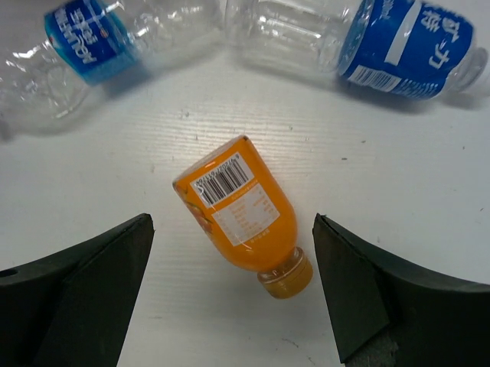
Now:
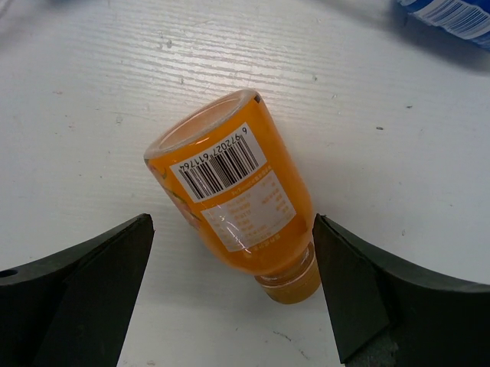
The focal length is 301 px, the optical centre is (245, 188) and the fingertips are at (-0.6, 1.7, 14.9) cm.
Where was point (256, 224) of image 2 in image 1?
[251, 221]
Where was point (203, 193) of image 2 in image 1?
[213, 200]
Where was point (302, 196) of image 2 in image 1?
[284, 204]
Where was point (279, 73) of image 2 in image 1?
[265, 126]
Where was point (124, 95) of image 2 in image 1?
[156, 151]
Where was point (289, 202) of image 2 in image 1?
[273, 206]
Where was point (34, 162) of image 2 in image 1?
[89, 204]
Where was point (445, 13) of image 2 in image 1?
[365, 77]
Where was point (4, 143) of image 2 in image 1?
[70, 192]
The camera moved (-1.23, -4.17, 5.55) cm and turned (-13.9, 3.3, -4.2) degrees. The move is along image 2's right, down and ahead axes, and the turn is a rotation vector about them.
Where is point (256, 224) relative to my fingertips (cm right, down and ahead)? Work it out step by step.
Same point in image 1: (251, 221)
Lens distortion: small
Corrected for the turn = (251, 221) rotated by (13.9, -3.3, 4.2) degrees = (234, 147)
Shift in y = 147 - 224 = -77 px
Pixels from centre = 147 - 188 = -41 px
Depth = (focal length * move down - pixels from centre * move ahead) / shift = (301 * (-4.17) - (-41) * 5.55) / (-77) = (-1255.17 - (-227.55)) / (-77) = -1027.62 / (-77) = 13.3 cm
Right of the camera = (x - centre x) * depth / focal length = (256 - 245) * 13.3 / 301 = 0.5 cm
Down from the camera = (y - centre y) * depth / focal length = (224 - 188) * 13.3 / 301 = 1.6 cm
Offset = (right, down, depth) - fingertips = (0.5, 1.6, 13.3) - (-0.6, 1.7, 14.9) = (1.1, -0.1, -1.6) cm
Would the fingertips close on that exact spot? maybe
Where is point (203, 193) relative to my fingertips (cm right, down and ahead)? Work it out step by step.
Same point in image 1: (213, 200)
Lens distortion: small
Corrected for the turn = (213, 200) rotated by (13.9, -3.3, 4.2) degrees = (196, 123)
Shift in y = 123 - 193 = -70 px
Pixels from centre = 123 - 188 = -65 px
Depth = (focal length * move down - pixels from centre * move ahead) / shift = (301 * (-4.17) - (-65) * 5.55) / (-70) = (-1255.17 - (-360.75)) / (-70) = -894.42 / (-70) = 12.8 cm
Right of the camera = (x - centre x) * depth / focal length = (203 - 245) * 12.8 / 301 = -1.8 cm
Down from the camera = (y - centre y) * depth / focal length = (193 - 188) * 12.8 / 301 = 0.2 cm
Offset = (right, down, depth) - fingertips = (-1.8, 0.2, 12.8) - (-0.6, 1.7, 14.9) = (-1.2, -1.5, -2.1) cm
Would the fingertips close on that exact spot? no
